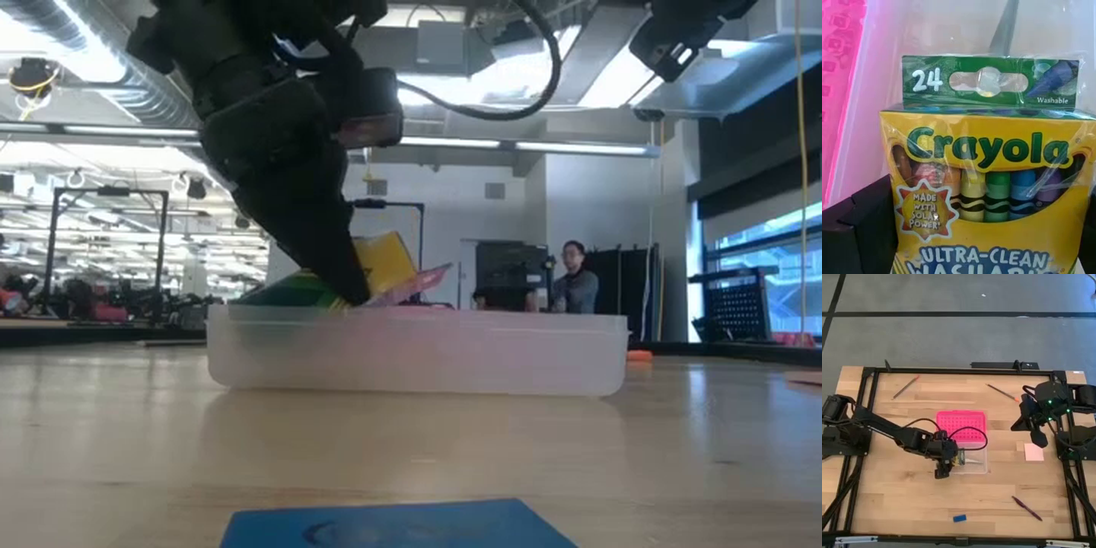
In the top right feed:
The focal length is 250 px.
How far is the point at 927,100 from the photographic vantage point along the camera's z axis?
3.64 inches

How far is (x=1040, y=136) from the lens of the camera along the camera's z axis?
74 millimetres

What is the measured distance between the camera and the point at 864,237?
0.210ft

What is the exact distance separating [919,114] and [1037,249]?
0.192ft

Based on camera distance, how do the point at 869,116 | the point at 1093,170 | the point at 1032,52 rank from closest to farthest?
the point at 1093,170 → the point at 869,116 → the point at 1032,52

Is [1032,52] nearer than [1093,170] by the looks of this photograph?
No

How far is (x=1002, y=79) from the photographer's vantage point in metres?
0.089

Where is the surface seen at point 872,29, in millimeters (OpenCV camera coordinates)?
(-49, -61, 141)

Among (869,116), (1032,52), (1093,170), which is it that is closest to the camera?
(1093,170)

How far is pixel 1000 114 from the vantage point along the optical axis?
7.7cm

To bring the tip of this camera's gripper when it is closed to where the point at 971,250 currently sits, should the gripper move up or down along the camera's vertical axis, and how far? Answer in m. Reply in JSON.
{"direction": "down", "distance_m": 0.017}

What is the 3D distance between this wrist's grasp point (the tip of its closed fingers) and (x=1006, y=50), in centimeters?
9.8

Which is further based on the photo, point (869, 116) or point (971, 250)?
point (869, 116)

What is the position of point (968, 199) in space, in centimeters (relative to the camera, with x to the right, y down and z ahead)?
(0.3, 2.0, 7.8)

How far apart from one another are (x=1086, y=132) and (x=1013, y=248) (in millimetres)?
44

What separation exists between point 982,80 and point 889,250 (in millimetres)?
66

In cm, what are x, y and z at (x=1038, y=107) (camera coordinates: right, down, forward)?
(2.9, -1.1, 9.0)

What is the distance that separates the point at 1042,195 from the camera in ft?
0.252

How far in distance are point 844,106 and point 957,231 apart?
0.380 feet

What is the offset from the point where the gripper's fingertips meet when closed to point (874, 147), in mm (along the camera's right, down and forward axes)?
(-63, -14, 40)

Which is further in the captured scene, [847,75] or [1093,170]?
[847,75]

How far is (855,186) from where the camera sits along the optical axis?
5.17 inches

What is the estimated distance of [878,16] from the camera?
0.481 ft

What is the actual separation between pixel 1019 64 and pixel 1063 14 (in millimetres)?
109

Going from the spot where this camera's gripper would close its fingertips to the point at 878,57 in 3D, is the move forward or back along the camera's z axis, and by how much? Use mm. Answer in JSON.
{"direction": "forward", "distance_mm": 39}

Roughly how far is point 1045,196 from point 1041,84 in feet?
0.129

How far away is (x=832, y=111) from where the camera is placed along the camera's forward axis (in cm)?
15.5
